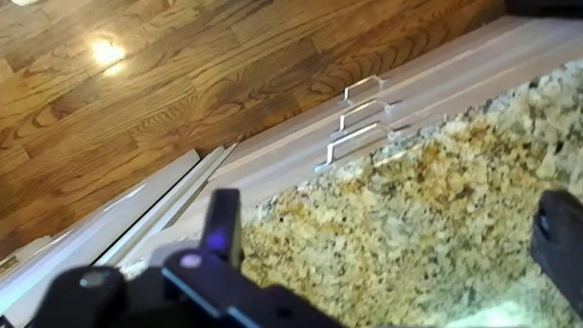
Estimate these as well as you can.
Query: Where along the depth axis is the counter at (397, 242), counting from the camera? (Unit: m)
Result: About 0.589 m.
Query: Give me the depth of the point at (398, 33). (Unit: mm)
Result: About 1559 mm.
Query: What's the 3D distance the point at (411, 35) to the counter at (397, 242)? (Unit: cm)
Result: About 109.1 cm.
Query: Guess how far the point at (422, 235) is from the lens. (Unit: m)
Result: About 0.584 m.
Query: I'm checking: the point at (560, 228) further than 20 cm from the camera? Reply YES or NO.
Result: NO.
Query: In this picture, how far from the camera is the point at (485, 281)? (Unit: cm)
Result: About 59.0 cm.
